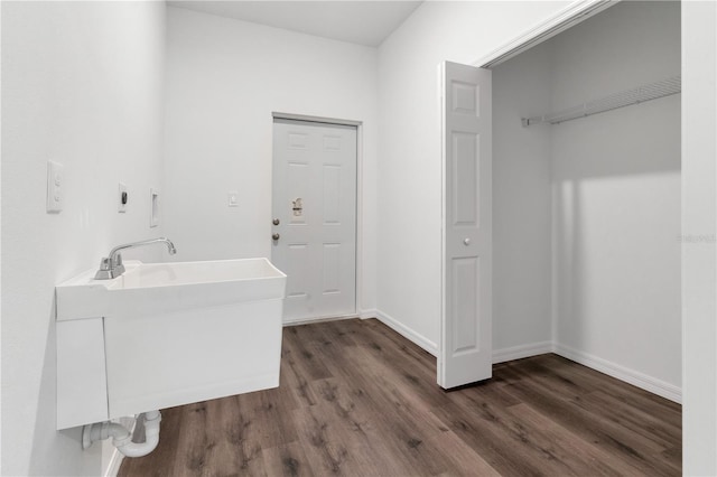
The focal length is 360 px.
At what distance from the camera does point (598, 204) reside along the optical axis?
2.50 m

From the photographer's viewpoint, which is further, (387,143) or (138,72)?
(387,143)

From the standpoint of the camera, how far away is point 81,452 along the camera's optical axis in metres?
1.08

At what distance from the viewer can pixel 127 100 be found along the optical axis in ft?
5.38

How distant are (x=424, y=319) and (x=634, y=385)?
4.57 feet

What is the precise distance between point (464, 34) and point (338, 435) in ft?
8.32

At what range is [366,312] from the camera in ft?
12.0

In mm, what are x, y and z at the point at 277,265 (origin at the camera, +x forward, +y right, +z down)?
(3418, -774, 262)

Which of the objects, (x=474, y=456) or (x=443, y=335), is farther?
(x=443, y=335)

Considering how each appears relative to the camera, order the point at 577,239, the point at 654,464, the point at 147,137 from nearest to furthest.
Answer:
the point at 654,464, the point at 147,137, the point at 577,239

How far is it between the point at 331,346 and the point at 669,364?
2199 mm

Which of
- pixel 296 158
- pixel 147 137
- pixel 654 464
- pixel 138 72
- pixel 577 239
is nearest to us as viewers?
pixel 654 464

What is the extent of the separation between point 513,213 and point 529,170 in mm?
355

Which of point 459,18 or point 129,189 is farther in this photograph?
point 459,18

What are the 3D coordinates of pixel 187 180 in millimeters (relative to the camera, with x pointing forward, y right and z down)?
(3004, -1431, -483)

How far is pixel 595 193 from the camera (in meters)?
2.51

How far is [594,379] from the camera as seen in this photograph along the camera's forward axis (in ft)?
7.73

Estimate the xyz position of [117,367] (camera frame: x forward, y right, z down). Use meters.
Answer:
(0.94, -0.63, 0.34)

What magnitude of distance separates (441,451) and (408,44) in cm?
303

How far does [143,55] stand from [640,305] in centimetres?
330

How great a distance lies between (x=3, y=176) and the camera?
2.11ft

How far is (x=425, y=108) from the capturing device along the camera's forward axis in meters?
2.86

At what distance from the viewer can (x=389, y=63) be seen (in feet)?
11.2
